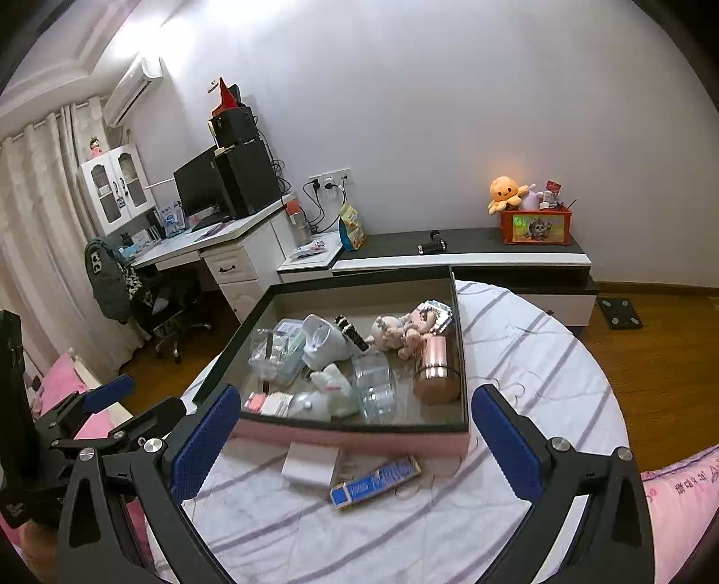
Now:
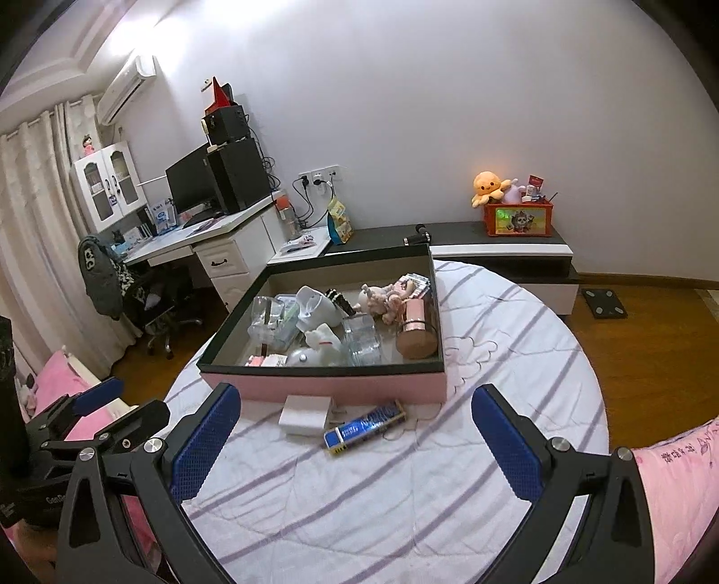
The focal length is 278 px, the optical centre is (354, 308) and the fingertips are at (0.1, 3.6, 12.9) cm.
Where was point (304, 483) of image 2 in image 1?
[308, 538]
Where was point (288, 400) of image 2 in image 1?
[292, 448]
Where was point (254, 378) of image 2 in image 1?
[254, 422]
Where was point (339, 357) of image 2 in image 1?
[349, 402]
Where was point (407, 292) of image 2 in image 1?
[427, 325]
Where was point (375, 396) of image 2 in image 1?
[387, 449]
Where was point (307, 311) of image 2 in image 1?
[313, 342]
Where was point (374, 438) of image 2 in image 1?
[386, 495]
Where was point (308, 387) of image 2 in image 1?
[314, 437]
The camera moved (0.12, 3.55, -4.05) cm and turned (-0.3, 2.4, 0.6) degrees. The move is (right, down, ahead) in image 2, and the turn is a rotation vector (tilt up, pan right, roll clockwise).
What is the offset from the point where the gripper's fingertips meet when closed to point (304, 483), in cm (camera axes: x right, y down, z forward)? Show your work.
Match in image 1: (308, 538)
Lens distortion: too large to triangulate
Depth by eye ~ 20.7 cm
Right of the camera ~ -4.4 cm
Down from the camera ~ 15.4 cm
From the fingertips = (right, down, depth) - fingertips = (-4.4, 15.4, 20.7) - (0.1, 3.6, 12.9) = (-4.5, 11.8, 7.8) cm
If I closed now, would that point be between the fingertips? no
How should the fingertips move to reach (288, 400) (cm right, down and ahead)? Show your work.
Match in image 1: (292, 448)
Lens distortion: too large to triangulate
Depth by eye ~ 26.8 cm
Right of the camera ~ -6.7 cm
Down from the camera ~ 9.4 cm
From the fingertips = (right, down, depth) - fingertips = (-6.7, 9.4, 26.8) - (0.1, 3.6, 12.9) = (-6.8, 5.8, 13.9) cm
If I closed now, would that point be between the fingertips? no
